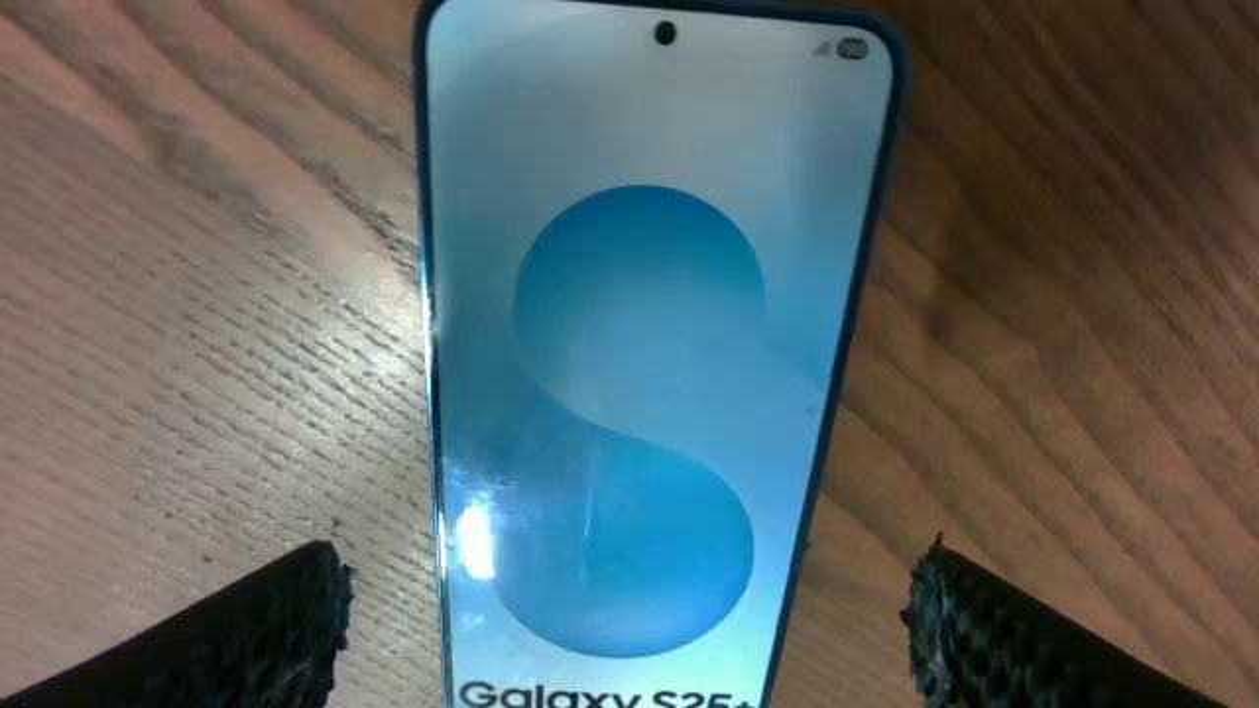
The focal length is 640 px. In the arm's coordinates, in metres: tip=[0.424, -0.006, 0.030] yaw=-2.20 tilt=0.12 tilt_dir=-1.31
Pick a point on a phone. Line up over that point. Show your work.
Phone: pixel (640, 376)
Going straight down, the gripper lands at: (618, 476)
Offset right in the picture: about 0.003 m
Offset up in the picture: about 0.021 m
Picture right, in the arm's axes = (cos(yaw), sin(yaw)) = (cos(-2.20), sin(-2.20)) = (-0.589, -0.808)
Picture up, in the arm's axes = (-sin(yaw), cos(yaw)) = (0.808, -0.589)
Move = offset right * picture right + offset up * picture up = 0.003 * (-0.589, -0.808) + 0.021 * (0.808, -0.589) = (0.015, -0.015) m
New position = tip + move = (0.424, -0.006) + (0.015, -0.015) = (0.439, -0.021) m
Distance to move = sqrt(0.015^2 + (-0.015)^2) = 0.021 m
Lined up already (within 0.02 m)? 0.021 >= 0.02, so no
